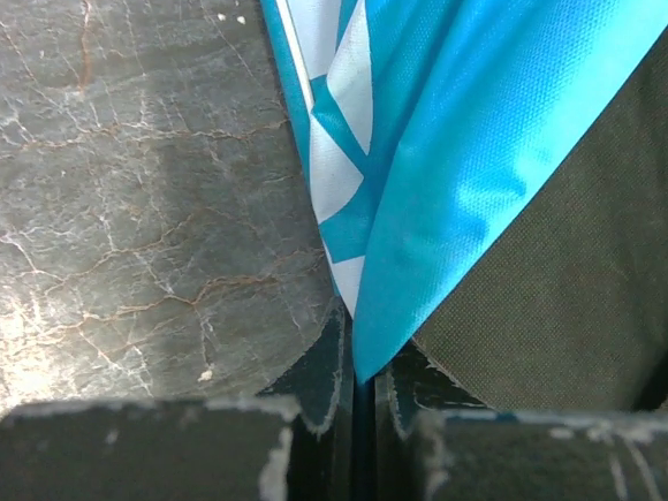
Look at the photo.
Between pixel (x=37, y=204) and pixel (x=536, y=276), the nearer to the camera turns out to be pixel (x=37, y=204).
The distance between the lens and pixel (x=275, y=369) is 187 mm.
The camera is separated from pixel (x=46, y=259) by 164 mm.
From the viewpoint of this photo, pixel (x=135, y=344) is 171 mm away.
The distance from the camera to pixel (x=80, y=369) is 165 mm.
As the crow flies, pixel (x=275, y=369) to pixel (x=536, y=276) is 120 mm.
Pixel (x=135, y=344) lies at a distance from pixel (x=37, y=204) of about 54 mm.
